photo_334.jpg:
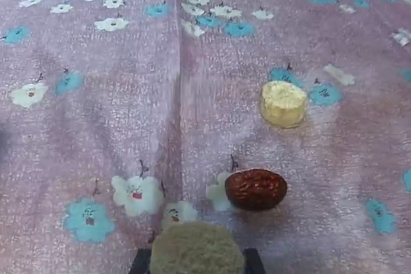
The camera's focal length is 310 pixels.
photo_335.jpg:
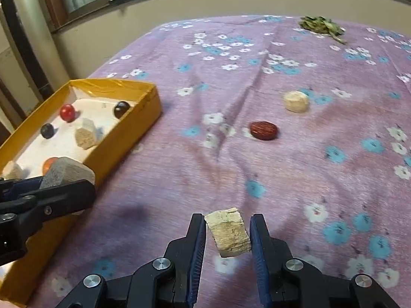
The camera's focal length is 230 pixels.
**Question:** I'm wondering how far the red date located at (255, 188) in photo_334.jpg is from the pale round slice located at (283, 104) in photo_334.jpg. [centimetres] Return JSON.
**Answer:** {"estimate_cm": 6.0}

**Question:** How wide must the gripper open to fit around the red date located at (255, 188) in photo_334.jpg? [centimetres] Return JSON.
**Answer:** {"estimate_cm": 2.0}

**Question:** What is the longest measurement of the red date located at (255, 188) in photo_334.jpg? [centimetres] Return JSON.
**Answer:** {"estimate_cm": 2.9}

